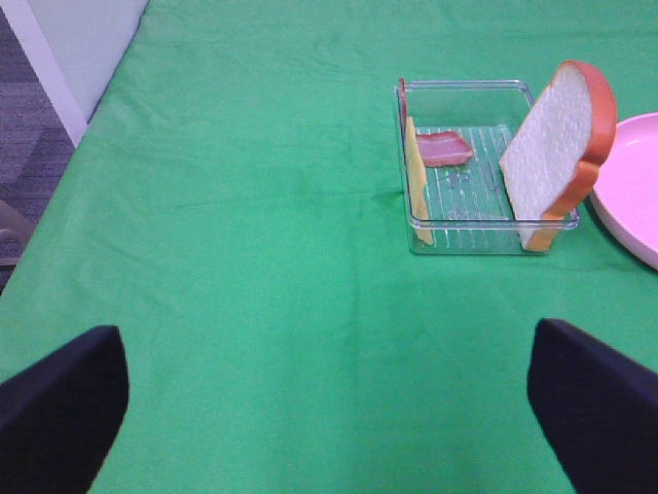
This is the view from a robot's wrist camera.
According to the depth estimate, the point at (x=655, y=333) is 38.9 cm from the camera.
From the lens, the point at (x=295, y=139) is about 54.1 cm away.
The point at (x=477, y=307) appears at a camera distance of 40.7 cm.
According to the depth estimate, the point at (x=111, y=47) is 61.8 cm from the camera.
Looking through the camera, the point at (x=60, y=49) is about 51.6 cm away.
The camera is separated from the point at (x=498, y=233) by 43.4 cm.
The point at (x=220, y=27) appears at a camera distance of 69.0 cm.
